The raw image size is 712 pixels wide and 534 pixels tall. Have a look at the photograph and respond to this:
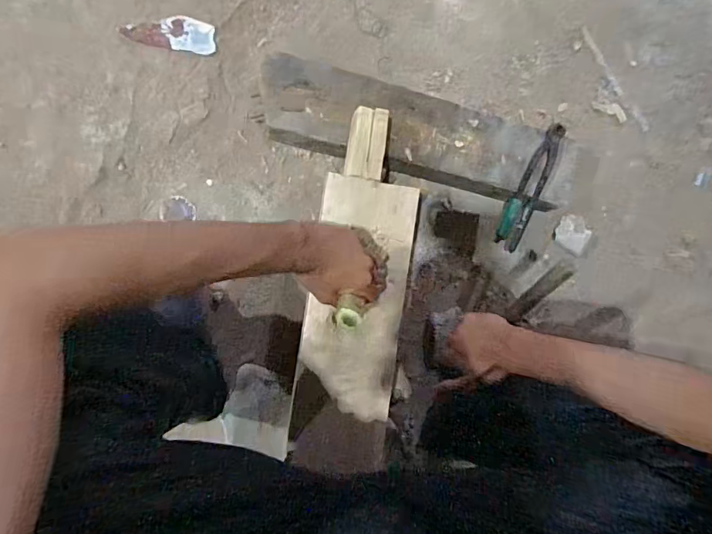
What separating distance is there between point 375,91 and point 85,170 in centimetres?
45.8

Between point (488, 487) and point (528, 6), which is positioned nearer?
point (488, 487)

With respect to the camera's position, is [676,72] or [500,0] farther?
[676,72]

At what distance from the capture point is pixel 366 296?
528 mm

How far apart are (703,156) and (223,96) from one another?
92.7 centimetres

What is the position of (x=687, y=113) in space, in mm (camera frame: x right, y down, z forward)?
(672, -312, 905)

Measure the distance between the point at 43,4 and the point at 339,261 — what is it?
630 mm

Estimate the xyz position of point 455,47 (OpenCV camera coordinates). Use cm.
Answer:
(17.8, -39.2, 80.3)

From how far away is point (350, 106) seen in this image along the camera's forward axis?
0.685 m

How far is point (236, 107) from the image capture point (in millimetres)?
734

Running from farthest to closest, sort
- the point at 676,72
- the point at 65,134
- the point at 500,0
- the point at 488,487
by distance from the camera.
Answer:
the point at 676,72, the point at 500,0, the point at 65,134, the point at 488,487

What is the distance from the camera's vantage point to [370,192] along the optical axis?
2.118 feet

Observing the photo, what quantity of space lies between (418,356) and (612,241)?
1.417 ft

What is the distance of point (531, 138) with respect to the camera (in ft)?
2.399

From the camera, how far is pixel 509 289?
2.632 feet

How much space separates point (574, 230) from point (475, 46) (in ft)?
1.228

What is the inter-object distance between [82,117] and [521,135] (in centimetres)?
68.8

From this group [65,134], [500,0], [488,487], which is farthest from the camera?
[500,0]

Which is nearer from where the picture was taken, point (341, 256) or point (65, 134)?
point (341, 256)

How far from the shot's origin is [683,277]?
901 mm

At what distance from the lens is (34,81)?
0.682m

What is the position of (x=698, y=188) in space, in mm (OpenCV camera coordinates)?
(685, -157, 894)

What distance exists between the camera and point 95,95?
0.693 m
